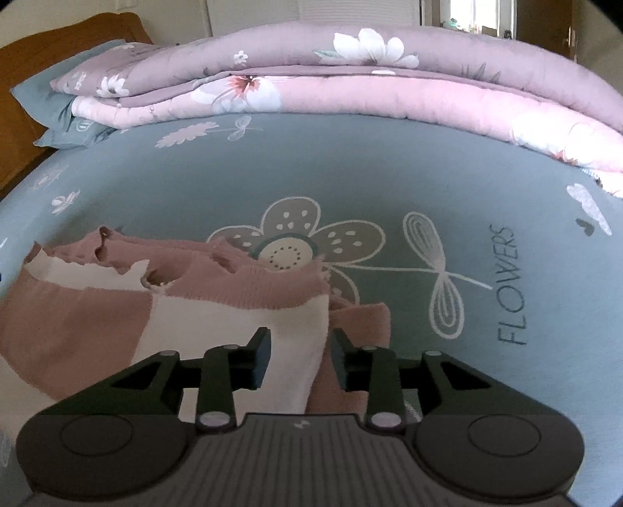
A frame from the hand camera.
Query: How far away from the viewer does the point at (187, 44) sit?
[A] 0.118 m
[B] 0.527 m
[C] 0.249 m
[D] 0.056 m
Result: B
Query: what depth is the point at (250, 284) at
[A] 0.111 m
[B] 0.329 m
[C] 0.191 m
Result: C
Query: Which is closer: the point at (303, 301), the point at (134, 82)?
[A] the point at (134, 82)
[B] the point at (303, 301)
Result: B
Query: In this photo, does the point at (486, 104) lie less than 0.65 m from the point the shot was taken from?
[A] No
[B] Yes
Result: B
